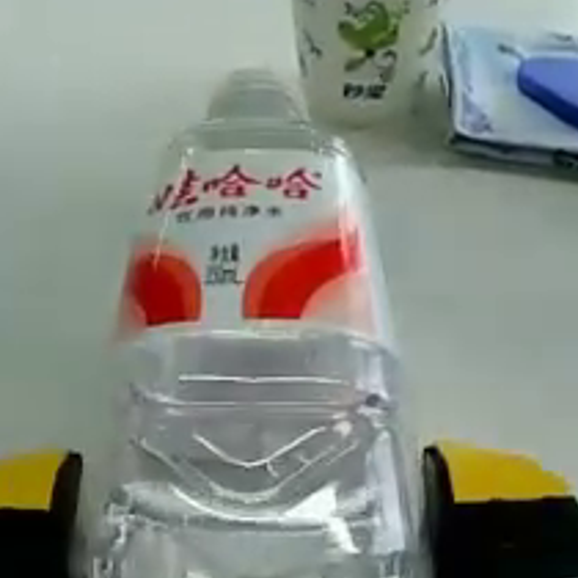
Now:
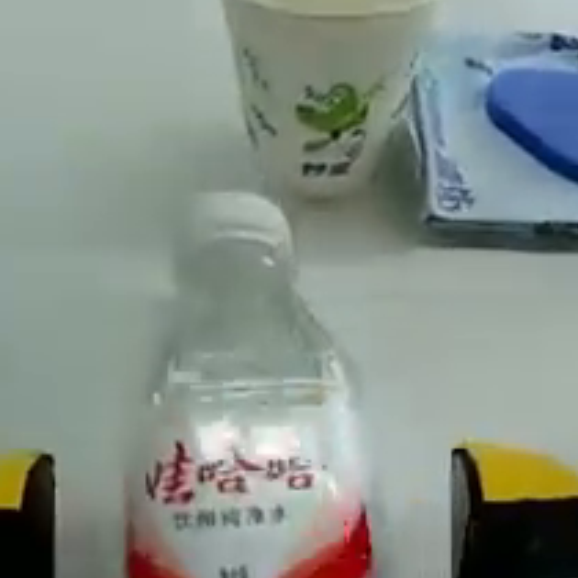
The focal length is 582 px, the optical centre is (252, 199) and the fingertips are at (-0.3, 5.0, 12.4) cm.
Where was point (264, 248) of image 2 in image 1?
[296, 98]
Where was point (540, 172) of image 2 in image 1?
[563, 127]
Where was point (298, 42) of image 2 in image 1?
out of view
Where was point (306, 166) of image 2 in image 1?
[347, 87]
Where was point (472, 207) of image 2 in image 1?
[492, 133]
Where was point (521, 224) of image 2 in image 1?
[539, 151]
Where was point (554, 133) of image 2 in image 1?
[576, 95]
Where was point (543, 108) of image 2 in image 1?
[568, 80]
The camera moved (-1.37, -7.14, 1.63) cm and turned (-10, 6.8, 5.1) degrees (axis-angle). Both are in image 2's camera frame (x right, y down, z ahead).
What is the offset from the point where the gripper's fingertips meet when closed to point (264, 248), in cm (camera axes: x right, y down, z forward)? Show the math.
Match in image 1: (296, 98)
Lens distortion: small
Corrected for the turn = (296, 98) rotated by (10, -6.8, -5.1) degrees = (213, -11)
Shift in y = -11 - 248 = -259 px
Pixels from centre = -11 - 199 = -210 px
Depth = (focal length · move down - pixels from centre · move ahead) / shift = (582 · (-7.14) - (-210) · 1.63) / (-259) = (-4155.48 - (-342.3)) / (-259) = -3813.18 / (-259) = 14.7 cm
Right of the camera = (x - centre x) · depth / focal length = (264 - 252) · 14.7 / 582 = 0.3 cm
Down from the camera = (y - centre y) · depth / focal length = (248 - 199) · 14.7 / 582 = 1.2 cm
From the fingertips = (right, down, depth) - fingertips = (0.3, 1.2, 14.7) - (-0.3, 5.0, 12.4) = (0.6, -3.8, 2.3) cm
Between the fingers? no
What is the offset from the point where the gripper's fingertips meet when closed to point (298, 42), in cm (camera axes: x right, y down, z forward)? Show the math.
Match in image 1: out of view, so can't triangulate
Estimated depth ≈ 15.4 cm
Right of the camera = (x - centre x) · depth / focal length = (298 - 252) · 15.4 / 582 = 1.2 cm
Down from the camera = (y - centre y) · depth / focal length = (42 - 199) · 15.4 / 582 = -4.2 cm
From the fingertips = (right, down, depth) - fingertips = (1.2, -4.2, 15.4) - (-0.3, 5.0, 12.4) = (1.5, -9.2, 3.0) cm
Between the fingers? no
